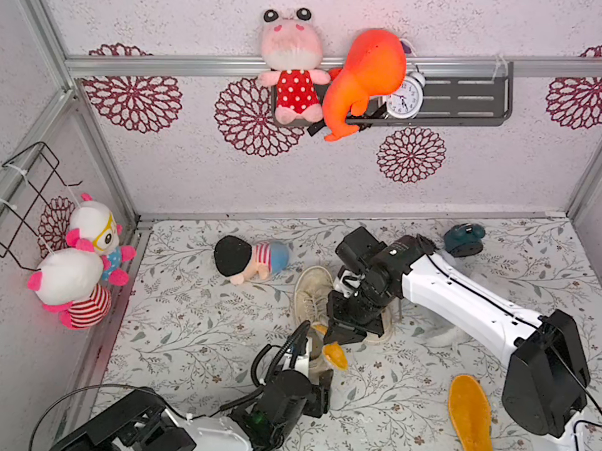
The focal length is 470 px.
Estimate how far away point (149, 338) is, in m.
1.007
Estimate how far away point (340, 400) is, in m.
0.919
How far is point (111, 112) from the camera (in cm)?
104.2
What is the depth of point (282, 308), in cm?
105.7
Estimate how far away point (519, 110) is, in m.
1.057
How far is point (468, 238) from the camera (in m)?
1.101
